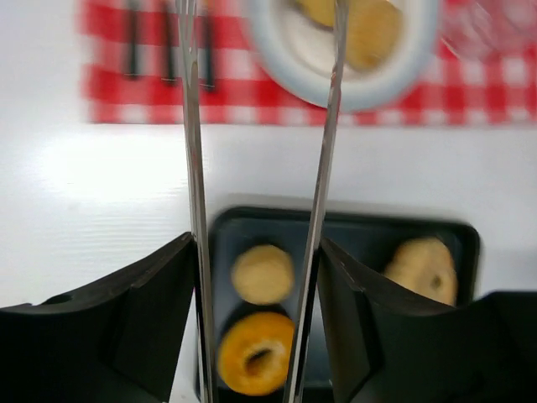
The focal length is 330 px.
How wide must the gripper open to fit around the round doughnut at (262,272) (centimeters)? 6.7 cm
